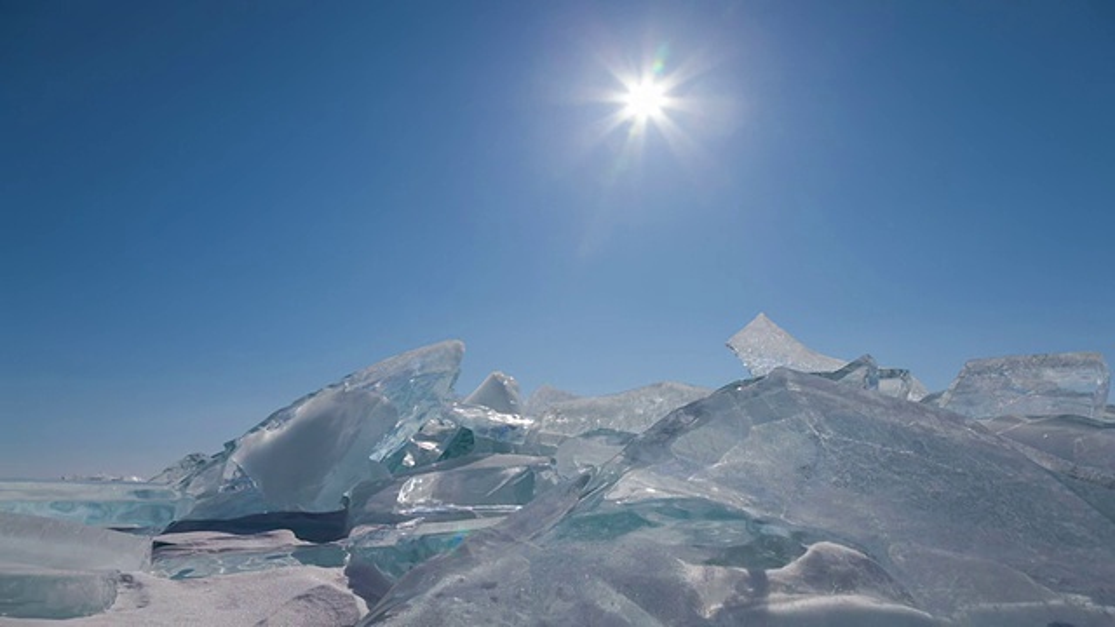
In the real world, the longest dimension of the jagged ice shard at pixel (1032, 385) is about 0.80 m.
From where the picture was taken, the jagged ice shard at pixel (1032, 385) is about 3.88 m away.
